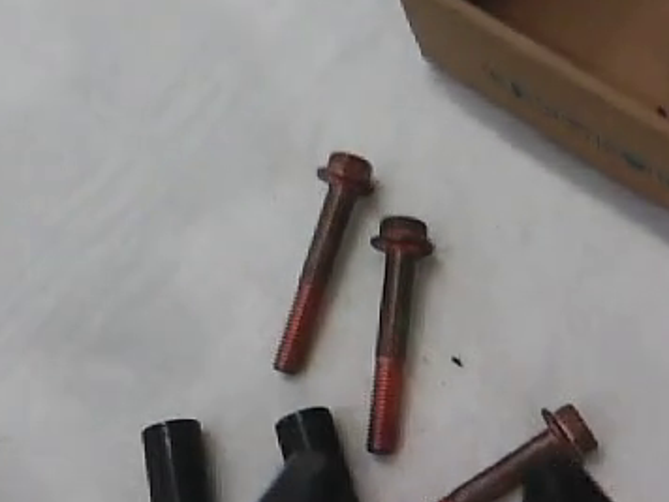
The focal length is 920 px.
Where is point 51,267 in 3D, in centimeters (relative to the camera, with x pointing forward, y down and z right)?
(33.6, 0.6, -9.8)

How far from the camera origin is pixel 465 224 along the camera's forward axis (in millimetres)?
295

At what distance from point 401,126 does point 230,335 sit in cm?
9.0

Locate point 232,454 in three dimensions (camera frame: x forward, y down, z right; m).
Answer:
(0.294, 0.064, -0.032)

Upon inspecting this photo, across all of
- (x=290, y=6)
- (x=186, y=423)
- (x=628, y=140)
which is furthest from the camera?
(x=290, y=6)

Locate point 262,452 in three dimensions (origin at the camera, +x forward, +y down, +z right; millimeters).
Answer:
(291, 63, -22)

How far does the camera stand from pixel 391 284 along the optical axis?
28.4cm

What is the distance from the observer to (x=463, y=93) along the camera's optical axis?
1.016ft

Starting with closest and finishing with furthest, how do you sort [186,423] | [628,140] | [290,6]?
1. [628,140]
2. [186,423]
3. [290,6]

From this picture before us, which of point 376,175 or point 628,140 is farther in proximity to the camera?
point 376,175

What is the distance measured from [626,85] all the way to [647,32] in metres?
0.020

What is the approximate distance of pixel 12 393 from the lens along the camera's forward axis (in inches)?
12.74

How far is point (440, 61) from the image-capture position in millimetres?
305

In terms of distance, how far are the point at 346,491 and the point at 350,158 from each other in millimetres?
105

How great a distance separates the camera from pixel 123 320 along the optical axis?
0.321 m

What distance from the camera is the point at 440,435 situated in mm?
275

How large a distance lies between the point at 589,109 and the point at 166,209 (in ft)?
0.499

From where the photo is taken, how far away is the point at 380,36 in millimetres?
327

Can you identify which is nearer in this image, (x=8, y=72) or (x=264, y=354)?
(x=264, y=354)

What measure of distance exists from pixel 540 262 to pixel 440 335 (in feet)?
0.127

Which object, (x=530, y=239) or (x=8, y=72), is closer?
(x=530, y=239)

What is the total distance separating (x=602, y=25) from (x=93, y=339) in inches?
7.90

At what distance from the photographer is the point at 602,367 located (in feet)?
0.878
